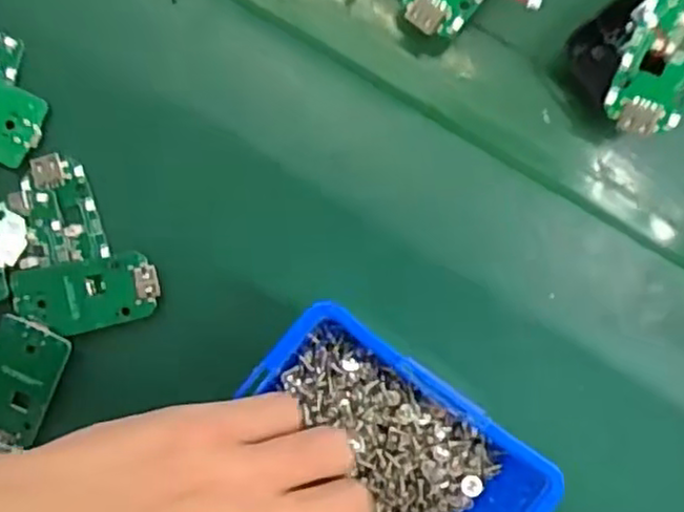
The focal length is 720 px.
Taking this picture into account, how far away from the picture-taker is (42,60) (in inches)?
12.38

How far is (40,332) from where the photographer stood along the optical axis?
0.993 ft

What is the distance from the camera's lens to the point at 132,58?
31.6 cm

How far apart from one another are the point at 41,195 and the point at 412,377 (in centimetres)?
17.8

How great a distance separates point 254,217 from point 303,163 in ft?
0.104

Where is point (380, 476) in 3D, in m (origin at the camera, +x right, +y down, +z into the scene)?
(0.016, 0.092, 0.301)

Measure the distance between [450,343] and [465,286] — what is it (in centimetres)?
2.5

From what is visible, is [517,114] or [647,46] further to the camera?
[517,114]

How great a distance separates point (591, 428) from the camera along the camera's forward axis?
1.036 feet

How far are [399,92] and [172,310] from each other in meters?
0.138

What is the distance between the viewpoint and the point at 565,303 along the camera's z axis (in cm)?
31.7

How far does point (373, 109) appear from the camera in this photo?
0.319m

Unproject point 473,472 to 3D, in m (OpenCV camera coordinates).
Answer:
(0.053, 0.087, 0.295)

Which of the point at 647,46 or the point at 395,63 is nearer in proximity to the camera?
the point at 647,46

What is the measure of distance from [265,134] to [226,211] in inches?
1.48

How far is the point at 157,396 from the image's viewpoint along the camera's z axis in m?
0.311

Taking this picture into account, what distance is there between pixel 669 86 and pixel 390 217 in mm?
121

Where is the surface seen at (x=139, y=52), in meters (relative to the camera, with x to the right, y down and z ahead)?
(-0.090, -0.090, 0.316)

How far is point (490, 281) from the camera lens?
0.315 m

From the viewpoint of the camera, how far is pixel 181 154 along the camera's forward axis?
315 mm
